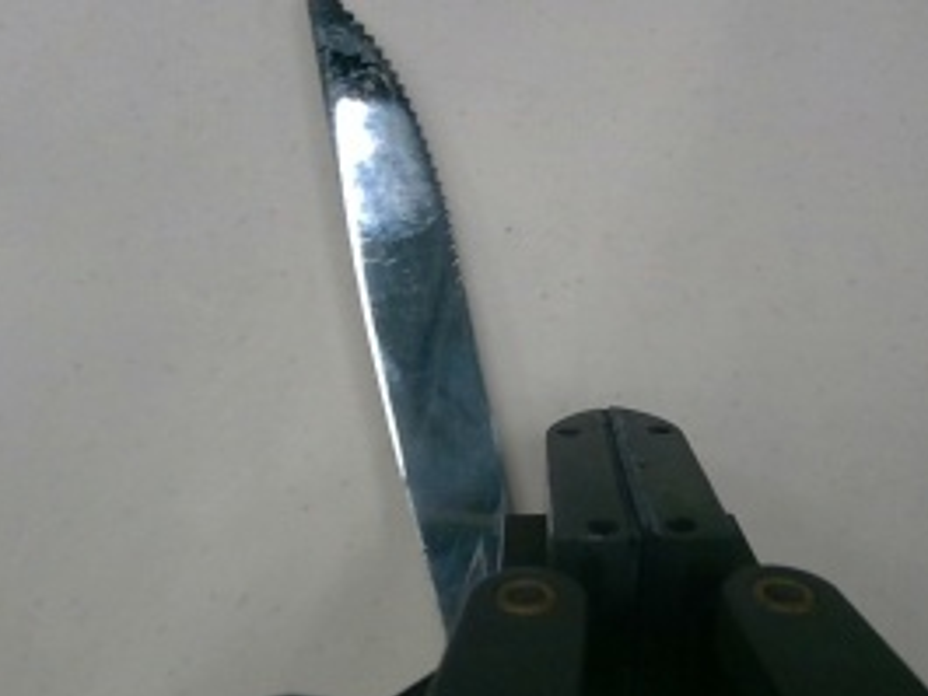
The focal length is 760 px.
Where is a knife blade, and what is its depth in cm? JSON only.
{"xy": [414, 306], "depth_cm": 11.3}
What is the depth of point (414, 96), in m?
0.123
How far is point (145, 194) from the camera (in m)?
0.113
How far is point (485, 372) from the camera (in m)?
0.114
